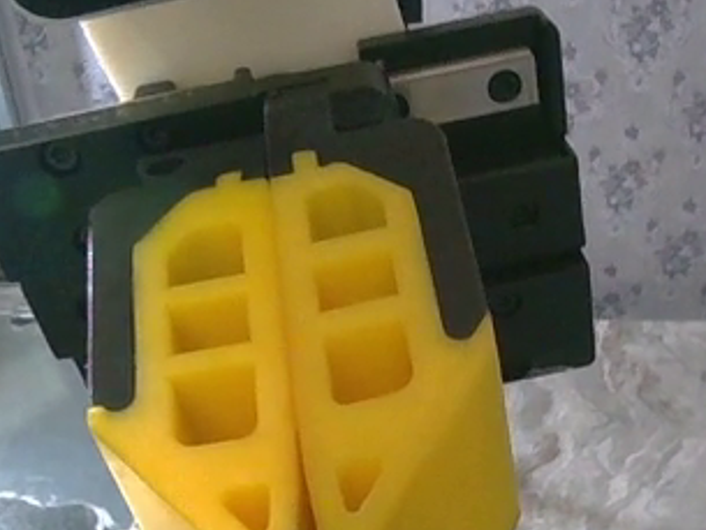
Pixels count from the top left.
the point at [387, 258] camera range: 0.118m
viewer distance to the point at [628, 489]: 0.575m
the point at [329, 123] compared to the point at [221, 376], nearer: The point at [221, 376]
the point at [612, 31] z-depth: 0.671m
Distance (the point at [329, 123], the point at [399, 167]): 0.015m
